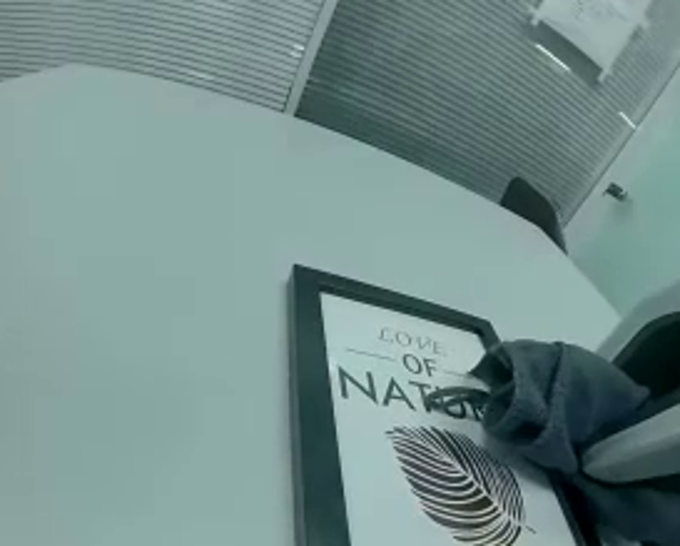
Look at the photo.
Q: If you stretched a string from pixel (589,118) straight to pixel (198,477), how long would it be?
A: approximately 162.5cm
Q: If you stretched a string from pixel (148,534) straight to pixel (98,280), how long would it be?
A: approximately 12.6cm
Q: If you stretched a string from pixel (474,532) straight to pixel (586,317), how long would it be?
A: approximately 43.1cm
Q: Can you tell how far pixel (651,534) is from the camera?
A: approximately 12.9cm
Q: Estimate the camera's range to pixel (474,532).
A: approximately 11.9cm
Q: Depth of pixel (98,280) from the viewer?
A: approximately 17.0cm
